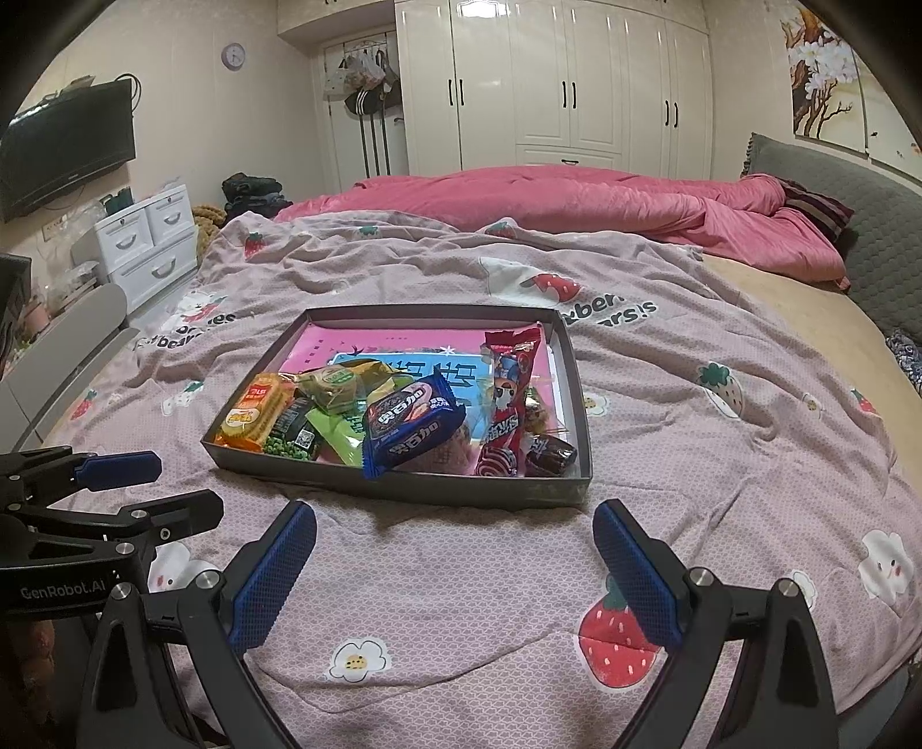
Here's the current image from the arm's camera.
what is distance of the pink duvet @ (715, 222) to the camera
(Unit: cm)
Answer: 68
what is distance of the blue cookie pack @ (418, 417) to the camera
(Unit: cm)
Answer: 21
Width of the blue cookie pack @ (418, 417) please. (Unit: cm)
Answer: 6
